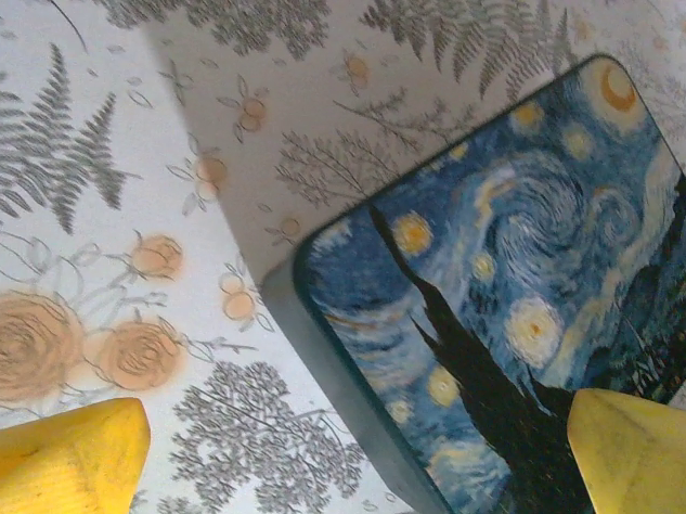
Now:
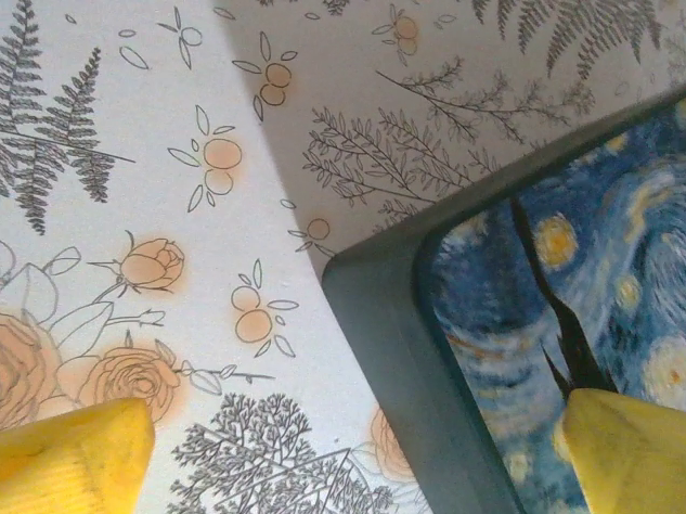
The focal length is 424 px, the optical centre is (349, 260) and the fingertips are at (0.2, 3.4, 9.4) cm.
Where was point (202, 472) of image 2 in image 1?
[197, 426]
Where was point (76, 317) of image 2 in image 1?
[96, 298]
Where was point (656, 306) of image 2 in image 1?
[511, 275]
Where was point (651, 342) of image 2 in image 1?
[510, 304]
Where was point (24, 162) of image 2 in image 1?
[57, 179]
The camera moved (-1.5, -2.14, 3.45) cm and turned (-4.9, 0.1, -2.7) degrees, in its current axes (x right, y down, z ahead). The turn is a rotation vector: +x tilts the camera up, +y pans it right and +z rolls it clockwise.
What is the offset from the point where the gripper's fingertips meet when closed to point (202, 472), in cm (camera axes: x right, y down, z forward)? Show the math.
In image 1: (197, 426)
Lens distortion: small
With the camera's turn undone = (197, 426) rotated by (4.9, -0.1, 2.7) degrees = (194, 378)
Disparity in y = 378 − 472 = -94 px
Pixels from centre = 378 − 260 = 118 px
Depth = (focal length × move down − pixels from centre × move ahead) ÷ disparity = (424 × (-2.14) − 118 × 3.45) ÷ (-94) = (-907.36 − 407.1) ÷ (-94) = -1314.46 ÷ (-94) = 14.0 cm
Right of the camera = (x − centre x) × depth ÷ focal length = (202 − 349) × 14.0 ÷ 424 = -4.9 cm
Down from the camera = (y − centre y) × depth ÷ focal length = (472 − 260) × 14.0 ÷ 424 = 7.0 cm
Offset = (right, down, depth) − fingertips = (-4.9, 7.0, 14.0) − (0.2, 3.4, 9.4) = (-5.1, 3.6, 4.6) cm
Would the fingertips close on that exact spot? no
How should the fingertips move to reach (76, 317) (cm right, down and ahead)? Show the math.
In image 1: (96, 298)
Lens distortion: small
With the camera's turn undone = (96, 298) rotated by (4.9, -0.1, 2.7) degrees = (95, 250)
Disparity in y = 250 − 317 = -67 px
Pixels from centre = 250 − 260 = -10 px
Depth = (focal length × move down − pixels from centre × move ahead) ÷ disparity = (424 × (-2.14) − (-10) × 3.45) ÷ (-67) = (-907.36 − (-34.5)) ÷ (-67) = -872.86 ÷ (-67) = 13.0 cm
Right of the camera = (x − centre x) × depth ÷ focal length = (76 − 349) × 13.0 ÷ 424 = -8.4 cm
Down from the camera = (y − centre y) × depth ÷ focal length = (317 − 260) × 13.0 ÷ 424 = 1.7 cm
Offset = (right, down, depth) − fingertips = (-8.4, 1.7, 13.0) − (0.2, 3.4, 9.4) = (-8.6, -1.7, 3.6) cm
Would the fingertips close on that exact spot? no
